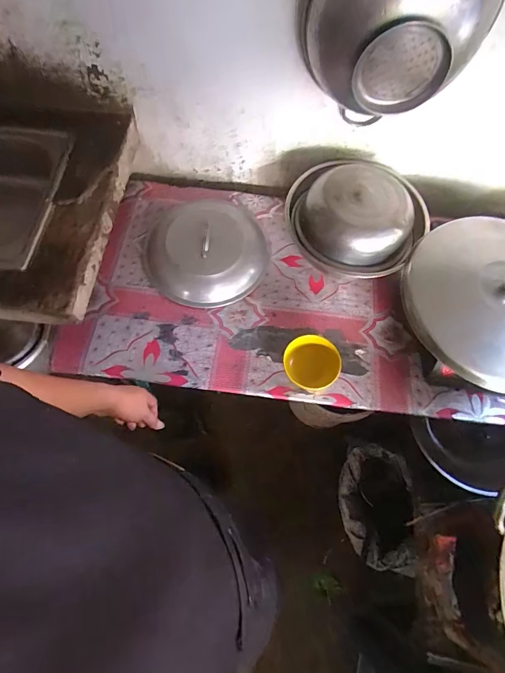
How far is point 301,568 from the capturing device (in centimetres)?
128.3

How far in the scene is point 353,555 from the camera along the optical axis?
123.4 cm

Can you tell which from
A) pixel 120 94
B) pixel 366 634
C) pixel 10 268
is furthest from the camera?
pixel 366 634

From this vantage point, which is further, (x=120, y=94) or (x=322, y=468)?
(x=322, y=468)

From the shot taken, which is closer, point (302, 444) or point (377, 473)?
point (377, 473)

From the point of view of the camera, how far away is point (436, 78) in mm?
600

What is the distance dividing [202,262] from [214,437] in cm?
89.4

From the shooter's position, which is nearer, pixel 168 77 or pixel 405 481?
pixel 168 77

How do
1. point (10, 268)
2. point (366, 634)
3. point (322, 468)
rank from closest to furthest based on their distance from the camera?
1. point (10, 268)
2. point (366, 634)
3. point (322, 468)

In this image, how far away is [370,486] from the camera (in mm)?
1245

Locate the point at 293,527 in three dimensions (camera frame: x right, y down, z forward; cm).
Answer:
(15.0, 70.2, 135.5)

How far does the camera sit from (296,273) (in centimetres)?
88.0

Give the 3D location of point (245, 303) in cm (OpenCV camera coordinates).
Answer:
(-1.6, -7.6, 84.9)

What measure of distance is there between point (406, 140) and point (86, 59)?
699 millimetres

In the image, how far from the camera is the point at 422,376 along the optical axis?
2.505 feet

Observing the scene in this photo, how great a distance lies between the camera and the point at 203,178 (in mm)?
998

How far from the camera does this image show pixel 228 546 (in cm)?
39.9

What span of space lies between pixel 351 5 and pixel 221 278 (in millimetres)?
522

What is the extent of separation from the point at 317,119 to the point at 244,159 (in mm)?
201

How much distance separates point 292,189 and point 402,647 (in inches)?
50.70

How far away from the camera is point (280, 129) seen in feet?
2.816

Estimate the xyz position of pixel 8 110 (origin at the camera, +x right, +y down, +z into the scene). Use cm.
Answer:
(-54.8, -50.8, 82.9)

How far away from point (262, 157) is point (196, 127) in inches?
6.75
